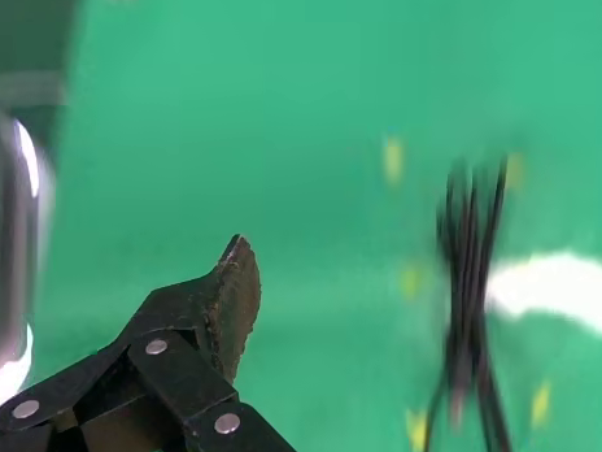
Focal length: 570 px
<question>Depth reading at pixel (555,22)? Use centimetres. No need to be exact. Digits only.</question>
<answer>32</answer>
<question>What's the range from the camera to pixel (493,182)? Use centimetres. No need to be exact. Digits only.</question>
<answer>30</answer>
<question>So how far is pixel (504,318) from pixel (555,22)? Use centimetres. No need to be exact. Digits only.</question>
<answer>18</answer>
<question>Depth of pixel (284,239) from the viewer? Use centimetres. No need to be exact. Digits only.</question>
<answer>30</answer>
